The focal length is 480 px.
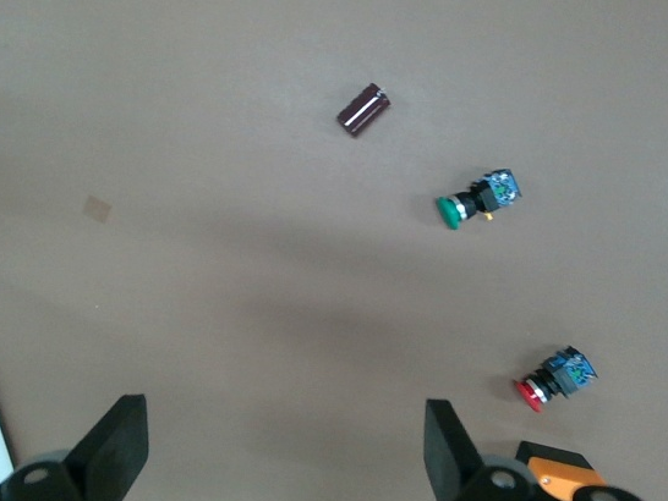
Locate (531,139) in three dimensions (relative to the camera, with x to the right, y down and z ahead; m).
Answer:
(0.210, -0.118, 0.503)

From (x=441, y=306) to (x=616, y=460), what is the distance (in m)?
0.28

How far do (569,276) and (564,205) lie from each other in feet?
0.26

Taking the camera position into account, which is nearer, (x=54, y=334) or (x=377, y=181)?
(x=377, y=181)

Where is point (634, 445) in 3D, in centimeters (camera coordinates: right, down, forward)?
(34.9, 22.7, 56.2)

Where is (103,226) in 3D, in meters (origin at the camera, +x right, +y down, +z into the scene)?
(-0.266, -0.028, 0.535)

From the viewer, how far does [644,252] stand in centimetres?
52.1

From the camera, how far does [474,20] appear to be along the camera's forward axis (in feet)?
1.58

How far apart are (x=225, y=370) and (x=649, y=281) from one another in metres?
0.49

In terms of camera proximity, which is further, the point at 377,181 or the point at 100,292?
the point at 100,292

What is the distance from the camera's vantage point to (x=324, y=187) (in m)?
0.52

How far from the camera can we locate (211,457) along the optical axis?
584mm

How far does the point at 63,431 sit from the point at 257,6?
0.56 meters

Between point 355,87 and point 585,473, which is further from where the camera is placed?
point 585,473

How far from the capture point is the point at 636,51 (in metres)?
0.48

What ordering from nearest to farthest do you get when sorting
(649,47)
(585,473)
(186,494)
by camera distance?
(649,47), (585,473), (186,494)

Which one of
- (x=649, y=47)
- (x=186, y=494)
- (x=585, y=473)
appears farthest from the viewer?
(x=186, y=494)

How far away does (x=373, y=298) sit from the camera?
1.773 feet

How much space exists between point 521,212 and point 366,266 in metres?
0.18

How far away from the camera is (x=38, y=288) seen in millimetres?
552

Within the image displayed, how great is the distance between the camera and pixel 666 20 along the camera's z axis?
478 mm

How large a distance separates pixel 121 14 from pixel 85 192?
0.20 m

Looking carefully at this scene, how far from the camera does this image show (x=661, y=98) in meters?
0.49
